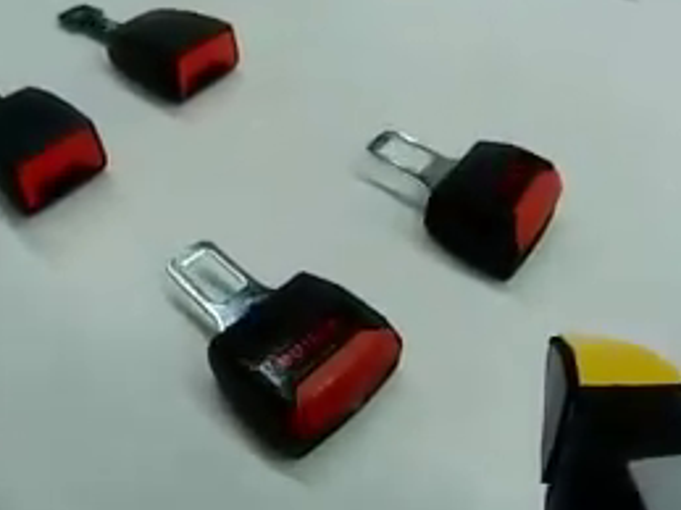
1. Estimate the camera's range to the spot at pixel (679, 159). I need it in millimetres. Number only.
282
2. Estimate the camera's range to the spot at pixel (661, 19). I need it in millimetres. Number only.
400
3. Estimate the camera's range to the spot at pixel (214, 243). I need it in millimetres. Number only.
233
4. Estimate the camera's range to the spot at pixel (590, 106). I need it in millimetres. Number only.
311
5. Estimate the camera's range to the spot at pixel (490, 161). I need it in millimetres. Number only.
231
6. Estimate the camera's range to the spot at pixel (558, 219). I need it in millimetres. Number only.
251
